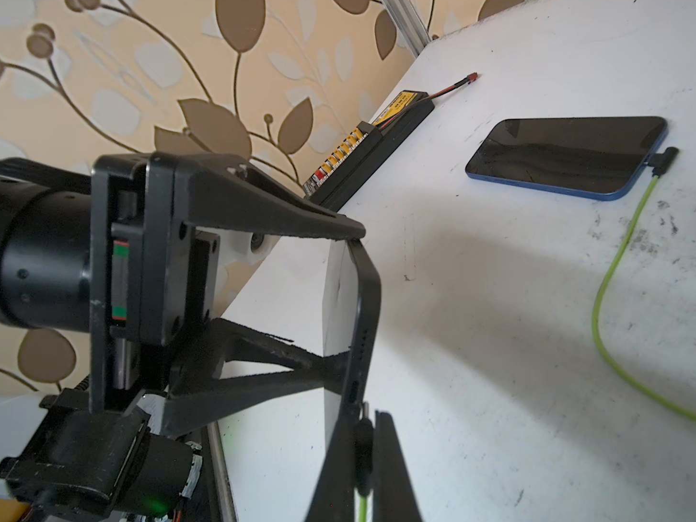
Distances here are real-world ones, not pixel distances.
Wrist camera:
The straight-line distance between point [63, 302] and point [223, 195] is 8.2 centimetres.
The estimated depth of point [223, 195] from the camera is 12.8 centimetres.
Point [215, 512] appears at a camera distance of 30.9 centimetres.
The depth of point [215, 169] is 12.9 centimetres.
The distance from the camera to point [412, 263] is 32.5 centimetres.
The depth of point [203, 98] is 55.8 centimetres.
Looking through the camera, point [63, 302] is about 13.8 centimetres away.
In the real scene, point [215, 169] and point [365, 5] are separated by 70.2 centimetres, point to point.
